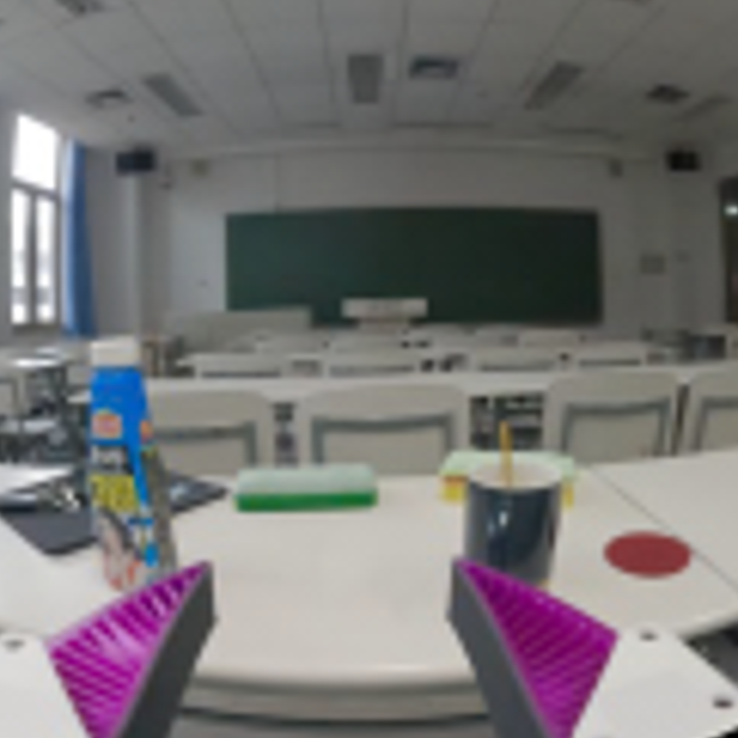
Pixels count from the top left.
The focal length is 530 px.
Question: If you stretched a string from the point at column 131, row 301 straight to the point at column 118, row 490, how long would it be (cm)? Roughly is fine. Digits only.
Answer: 603

Question: If you stretched a string from the point at column 582, row 143 straight to the point at column 143, row 39, how long would it be (cm)? Roughly is fine. Digits only.
Answer: 547

Question: If you stretched a string from the point at column 118, row 9 straight to the point at column 594, row 198, how long would it be (cm)? Roughly is fine. Digits only.
Answer: 592

Question: Tell me the distance from the viewpoint to the point at column 118, row 490. Report lengths in cm. Roughly is fine. Digits only.
Answer: 37

Question: Guess how far the point at column 143, row 39 is from the lens. Report lengths in cm. Roughly is fine. Digits only.
Answer: 307

Question: Which is the closer of the two, the point at column 118, row 9 or the point at column 131, row 301?
Answer: point at column 118, row 9

Question: Estimate depth: the point at column 143, row 45. Report lengths in cm. Roughly is fine. Digits only.
Answer: 317

